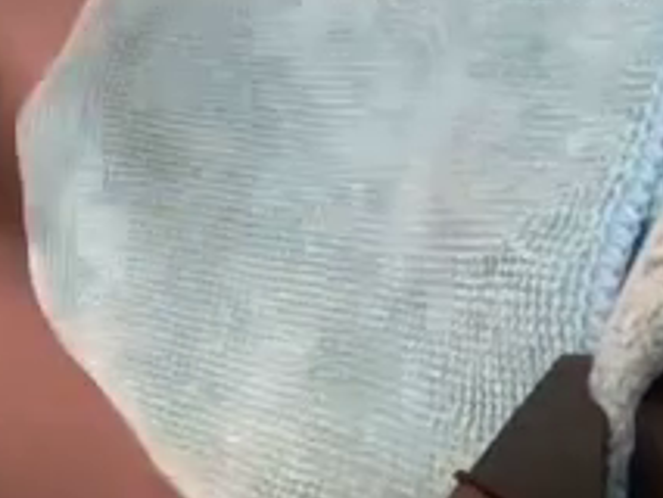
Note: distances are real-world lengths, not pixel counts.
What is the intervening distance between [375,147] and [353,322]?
28mm

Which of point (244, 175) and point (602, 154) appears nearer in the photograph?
point (602, 154)

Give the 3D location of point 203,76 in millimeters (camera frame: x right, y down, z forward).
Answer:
(-22, -32, 192)

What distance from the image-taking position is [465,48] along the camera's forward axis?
0.15 metres

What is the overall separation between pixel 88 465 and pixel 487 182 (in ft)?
0.41

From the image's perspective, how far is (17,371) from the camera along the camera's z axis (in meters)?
0.26

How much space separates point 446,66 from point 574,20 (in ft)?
0.08

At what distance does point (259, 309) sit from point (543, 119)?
61mm

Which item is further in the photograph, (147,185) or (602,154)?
(147,185)

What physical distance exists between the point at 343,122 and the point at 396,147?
0.01 meters

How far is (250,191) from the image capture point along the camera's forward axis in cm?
18.1

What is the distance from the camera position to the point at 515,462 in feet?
0.25

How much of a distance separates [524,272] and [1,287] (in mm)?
176

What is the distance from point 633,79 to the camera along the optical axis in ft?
0.42

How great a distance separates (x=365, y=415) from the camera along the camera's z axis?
0.15 m

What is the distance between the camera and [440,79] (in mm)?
156

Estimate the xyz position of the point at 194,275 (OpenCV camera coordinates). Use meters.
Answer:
(-0.023, 0.005, 0.185)

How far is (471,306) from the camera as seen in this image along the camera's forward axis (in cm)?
14.2

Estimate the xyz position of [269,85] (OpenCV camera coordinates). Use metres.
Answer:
(-0.010, -0.029, 0.182)

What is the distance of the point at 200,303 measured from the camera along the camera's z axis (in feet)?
0.60
